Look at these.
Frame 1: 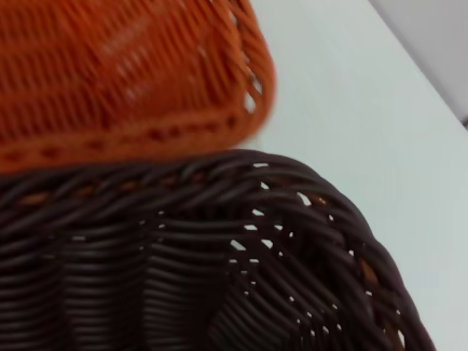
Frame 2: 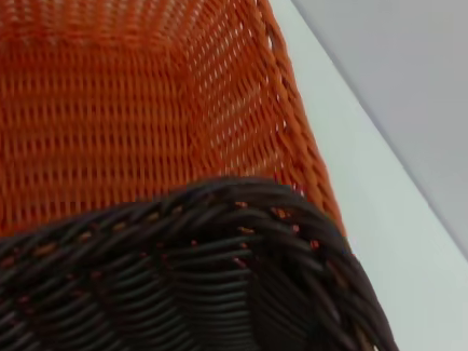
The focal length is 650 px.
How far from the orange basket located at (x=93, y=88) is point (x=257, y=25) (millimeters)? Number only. 117
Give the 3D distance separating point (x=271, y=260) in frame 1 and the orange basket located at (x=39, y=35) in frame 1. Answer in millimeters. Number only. 152
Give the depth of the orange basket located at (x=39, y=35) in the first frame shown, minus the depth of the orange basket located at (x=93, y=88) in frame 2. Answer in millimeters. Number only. -146
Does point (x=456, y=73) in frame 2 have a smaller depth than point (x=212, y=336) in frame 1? no
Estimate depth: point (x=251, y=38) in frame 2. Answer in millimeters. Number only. 423
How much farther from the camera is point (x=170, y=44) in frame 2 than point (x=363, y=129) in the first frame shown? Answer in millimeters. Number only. 126
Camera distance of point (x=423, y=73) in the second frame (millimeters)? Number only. 488
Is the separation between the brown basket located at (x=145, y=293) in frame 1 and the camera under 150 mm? no
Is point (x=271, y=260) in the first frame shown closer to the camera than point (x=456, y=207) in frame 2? yes
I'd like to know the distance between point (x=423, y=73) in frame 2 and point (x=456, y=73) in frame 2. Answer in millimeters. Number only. 30
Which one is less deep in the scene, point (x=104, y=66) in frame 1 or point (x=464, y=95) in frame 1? point (x=104, y=66) in frame 1
